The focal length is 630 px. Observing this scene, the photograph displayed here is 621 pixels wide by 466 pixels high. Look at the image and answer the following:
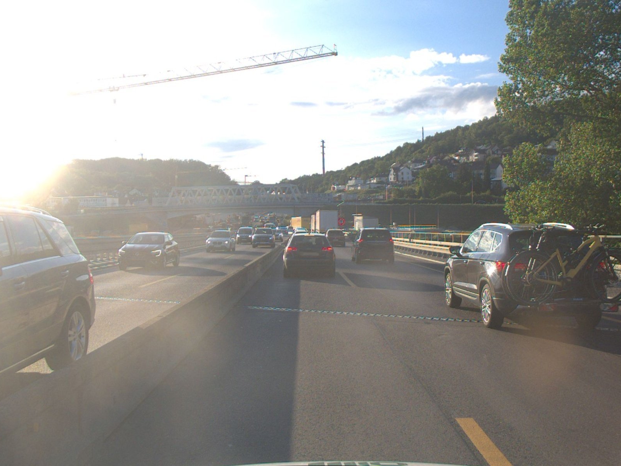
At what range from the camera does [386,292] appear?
15454mm

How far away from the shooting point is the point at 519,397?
5.91 m

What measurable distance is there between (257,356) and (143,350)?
7.22 ft

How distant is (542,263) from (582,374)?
2082mm

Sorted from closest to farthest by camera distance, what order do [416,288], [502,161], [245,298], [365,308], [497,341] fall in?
[497,341] < [365,308] < [245,298] < [416,288] < [502,161]

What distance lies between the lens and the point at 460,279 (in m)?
11.9

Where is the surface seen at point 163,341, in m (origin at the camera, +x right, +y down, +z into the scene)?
(-1.47, 1.03, 6.29)

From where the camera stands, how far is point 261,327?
10.1 m

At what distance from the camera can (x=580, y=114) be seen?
41256mm

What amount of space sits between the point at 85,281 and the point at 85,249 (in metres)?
0.81

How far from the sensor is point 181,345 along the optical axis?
293 inches

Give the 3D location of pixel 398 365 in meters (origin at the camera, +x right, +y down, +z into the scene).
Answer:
(1.01, 1.45, 7.19)

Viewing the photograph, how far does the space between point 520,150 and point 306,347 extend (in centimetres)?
4168

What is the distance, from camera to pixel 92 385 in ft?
14.1

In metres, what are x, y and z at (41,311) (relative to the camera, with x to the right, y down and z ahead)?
(-2.56, 0.71, 6.02)

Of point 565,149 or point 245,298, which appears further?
point 565,149

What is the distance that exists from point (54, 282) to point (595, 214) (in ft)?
126

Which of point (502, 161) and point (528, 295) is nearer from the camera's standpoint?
point (528, 295)

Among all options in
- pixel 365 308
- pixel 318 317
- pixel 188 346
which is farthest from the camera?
pixel 365 308

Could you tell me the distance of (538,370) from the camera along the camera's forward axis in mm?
6957

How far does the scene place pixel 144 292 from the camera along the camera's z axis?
16.2m

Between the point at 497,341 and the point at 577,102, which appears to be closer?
the point at 497,341

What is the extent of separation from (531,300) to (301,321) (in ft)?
13.4
